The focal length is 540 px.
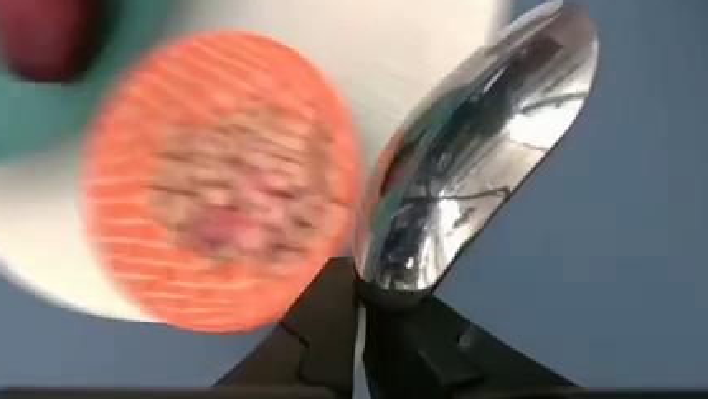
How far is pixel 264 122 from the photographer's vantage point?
0.657ft

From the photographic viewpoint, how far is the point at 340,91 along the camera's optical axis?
25.6cm

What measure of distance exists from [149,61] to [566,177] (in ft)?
0.609

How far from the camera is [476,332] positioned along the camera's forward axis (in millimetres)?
73

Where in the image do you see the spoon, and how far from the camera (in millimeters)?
(477, 147), 80 millimeters

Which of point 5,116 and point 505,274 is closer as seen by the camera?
point 505,274

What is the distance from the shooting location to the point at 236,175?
0.202 metres

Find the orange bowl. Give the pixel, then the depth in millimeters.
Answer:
[220, 182], 204 millimeters

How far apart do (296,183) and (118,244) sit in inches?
3.47

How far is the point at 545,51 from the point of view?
0.082m

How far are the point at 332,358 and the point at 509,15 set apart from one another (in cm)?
21.1

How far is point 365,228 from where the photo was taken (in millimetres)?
87

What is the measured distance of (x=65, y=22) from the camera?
236 mm

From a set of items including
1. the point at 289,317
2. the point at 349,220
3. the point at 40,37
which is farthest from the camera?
the point at 40,37

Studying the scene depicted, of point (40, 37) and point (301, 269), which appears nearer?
point (301, 269)

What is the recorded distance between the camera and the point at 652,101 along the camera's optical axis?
0.222 meters

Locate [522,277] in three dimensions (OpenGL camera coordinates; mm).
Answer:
(72, -34, -236)

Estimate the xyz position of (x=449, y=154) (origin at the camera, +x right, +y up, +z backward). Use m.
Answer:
(0.014, 0.007, -0.081)

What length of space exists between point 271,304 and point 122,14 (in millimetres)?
179
